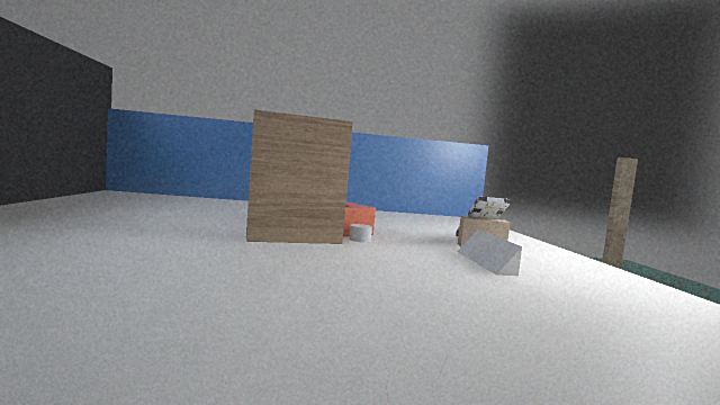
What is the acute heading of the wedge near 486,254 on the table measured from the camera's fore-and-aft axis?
about 9°
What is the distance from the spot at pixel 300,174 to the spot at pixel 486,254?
about 33.5 cm
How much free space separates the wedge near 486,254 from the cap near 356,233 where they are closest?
about 16.1 cm
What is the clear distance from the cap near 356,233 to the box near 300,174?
about 2.6 cm
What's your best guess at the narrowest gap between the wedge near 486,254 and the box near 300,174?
about 21.2 cm
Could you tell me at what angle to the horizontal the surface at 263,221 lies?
about 90°
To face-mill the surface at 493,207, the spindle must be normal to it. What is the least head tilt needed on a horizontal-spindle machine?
about 60°
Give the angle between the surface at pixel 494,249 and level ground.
about 51°
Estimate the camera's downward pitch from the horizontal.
about 5°
